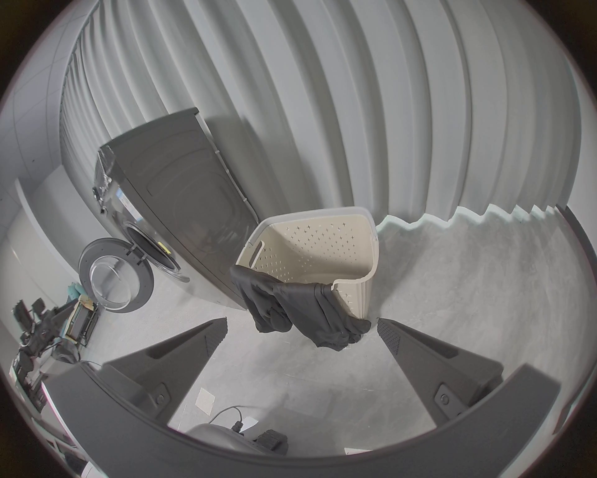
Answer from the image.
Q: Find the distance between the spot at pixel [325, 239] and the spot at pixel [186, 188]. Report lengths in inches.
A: 20.4 inches
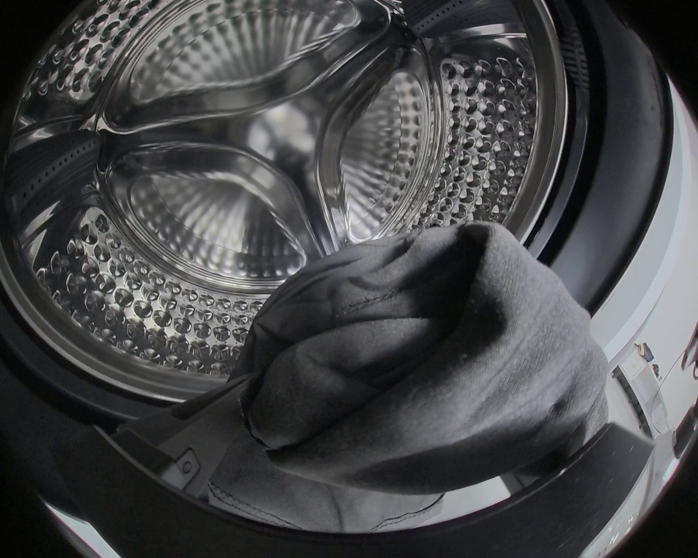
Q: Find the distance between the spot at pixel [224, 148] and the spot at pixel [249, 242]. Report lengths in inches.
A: 5.6 inches
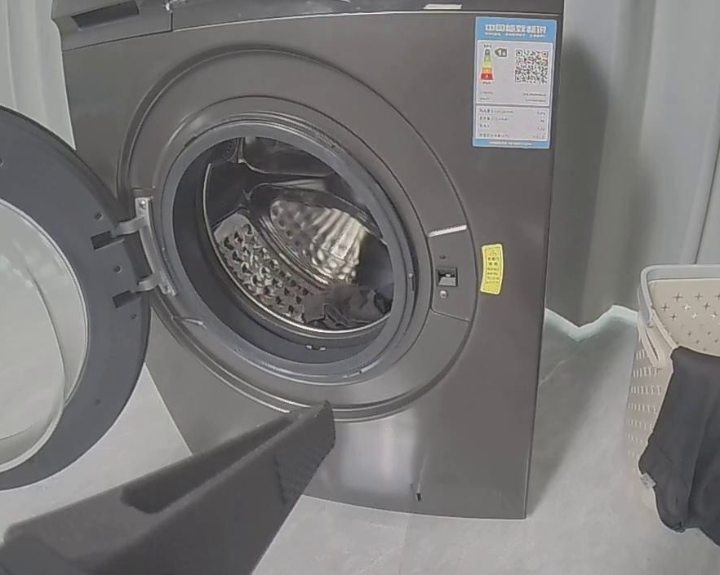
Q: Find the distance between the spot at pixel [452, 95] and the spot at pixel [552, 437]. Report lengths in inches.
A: 27.0 inches
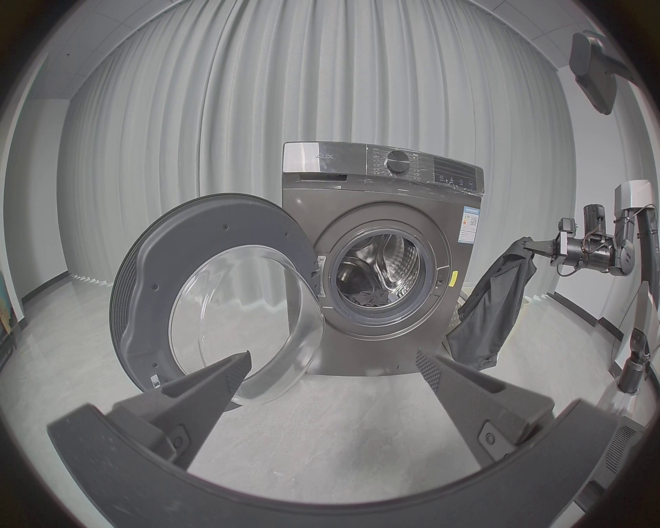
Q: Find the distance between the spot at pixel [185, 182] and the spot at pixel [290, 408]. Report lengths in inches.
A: 50.9 inches
